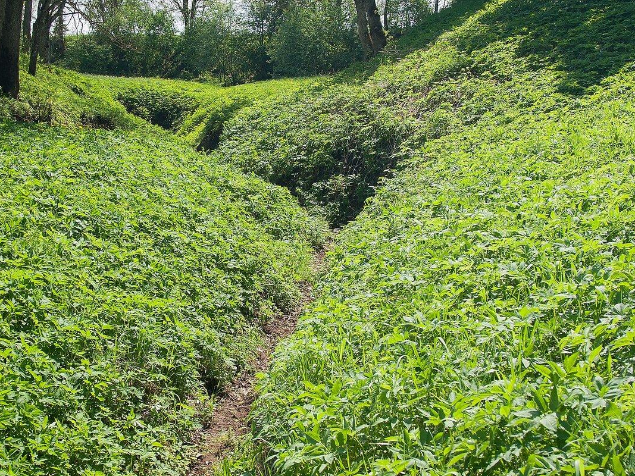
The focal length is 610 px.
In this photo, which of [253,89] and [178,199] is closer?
[178,199]

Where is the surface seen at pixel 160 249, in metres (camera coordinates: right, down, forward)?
(-1.74, 0.12, 6.58)

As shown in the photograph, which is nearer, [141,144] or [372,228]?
[372,228]

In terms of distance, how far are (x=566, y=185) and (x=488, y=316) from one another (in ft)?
8.30

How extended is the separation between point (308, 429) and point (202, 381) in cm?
184

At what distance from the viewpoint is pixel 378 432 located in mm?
3515

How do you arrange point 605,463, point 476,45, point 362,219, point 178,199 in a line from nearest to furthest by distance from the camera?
point 605,463, point 178,199, point 362,219, point 476,45

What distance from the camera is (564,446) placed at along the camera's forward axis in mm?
2816

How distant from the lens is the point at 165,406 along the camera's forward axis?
450 centimetres

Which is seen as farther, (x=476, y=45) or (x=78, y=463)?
(x=476, y=45)

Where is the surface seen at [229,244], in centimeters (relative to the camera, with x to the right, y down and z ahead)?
(-111, 8, 749)

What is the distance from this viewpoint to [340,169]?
13.2 meters

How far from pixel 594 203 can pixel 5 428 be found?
196 inches

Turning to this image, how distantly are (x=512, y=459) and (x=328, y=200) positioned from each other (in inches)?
382

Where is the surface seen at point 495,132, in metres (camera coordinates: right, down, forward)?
(2.87, -1.72, 10.31)

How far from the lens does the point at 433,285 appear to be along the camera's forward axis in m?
4.94

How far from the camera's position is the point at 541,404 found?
293 cm

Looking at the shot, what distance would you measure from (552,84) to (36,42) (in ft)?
55.5

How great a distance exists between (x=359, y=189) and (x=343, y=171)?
941mm

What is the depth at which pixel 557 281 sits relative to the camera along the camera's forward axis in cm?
430

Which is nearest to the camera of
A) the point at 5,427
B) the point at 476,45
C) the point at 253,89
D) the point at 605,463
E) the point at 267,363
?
the point at 605,463

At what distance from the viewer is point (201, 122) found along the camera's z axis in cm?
2294

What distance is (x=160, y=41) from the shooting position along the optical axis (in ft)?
137
